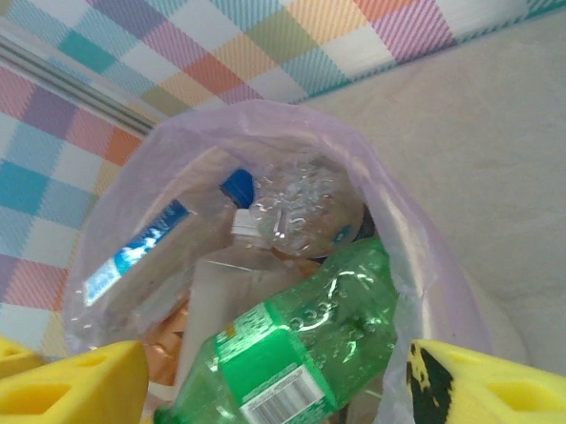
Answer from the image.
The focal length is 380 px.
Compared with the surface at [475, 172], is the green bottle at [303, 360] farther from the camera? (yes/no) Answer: no
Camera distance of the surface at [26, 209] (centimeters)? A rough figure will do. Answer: 72 centimeters
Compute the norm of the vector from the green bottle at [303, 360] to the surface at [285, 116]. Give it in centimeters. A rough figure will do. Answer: 12 centimeters
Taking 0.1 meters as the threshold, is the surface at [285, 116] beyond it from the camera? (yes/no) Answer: yes
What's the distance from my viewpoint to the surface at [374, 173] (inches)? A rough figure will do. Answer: 6 inches
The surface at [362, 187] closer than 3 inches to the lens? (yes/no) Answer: no
